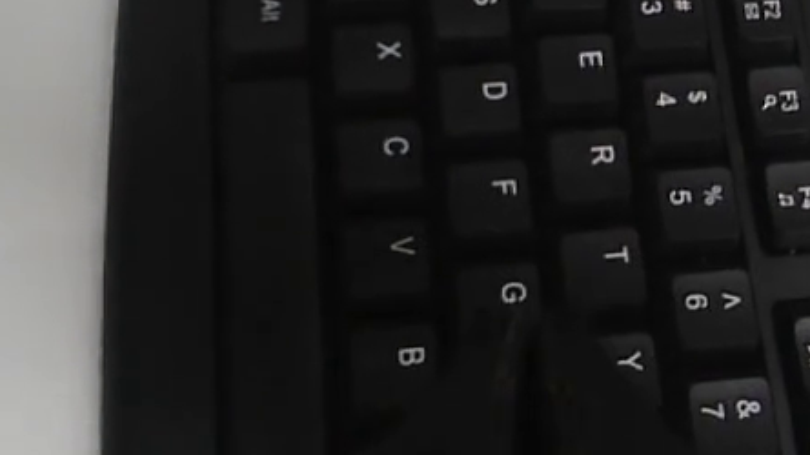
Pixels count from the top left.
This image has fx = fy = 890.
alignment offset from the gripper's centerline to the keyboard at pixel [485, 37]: 0.7 cm left / 3.7 cm up
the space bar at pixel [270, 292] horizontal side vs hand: left
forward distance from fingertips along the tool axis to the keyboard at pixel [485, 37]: 6.6 cm
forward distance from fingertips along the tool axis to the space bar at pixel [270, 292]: 3.8 cm
